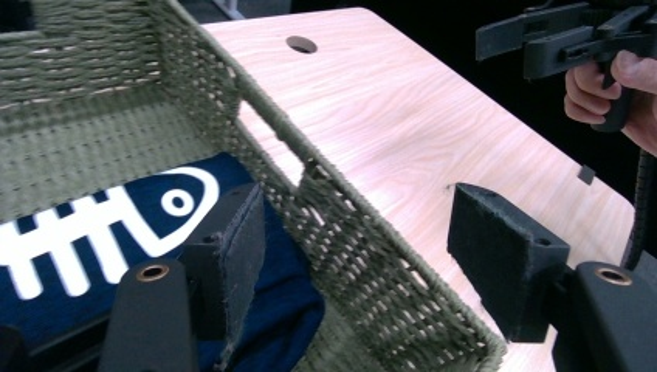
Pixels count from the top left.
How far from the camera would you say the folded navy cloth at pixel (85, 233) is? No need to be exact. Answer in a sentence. The depth of the folded navy cloth at pixel (85, 233) is 20 cm.
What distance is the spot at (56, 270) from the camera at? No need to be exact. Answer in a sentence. From where the picture was taken, the spot at (56, 270) is about 19 cm away.
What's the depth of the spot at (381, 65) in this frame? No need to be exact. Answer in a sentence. The camera sees the spot at (381, 65) at a depth of 56 cm.
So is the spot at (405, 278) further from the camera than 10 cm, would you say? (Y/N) Y
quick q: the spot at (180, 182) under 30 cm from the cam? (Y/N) Y
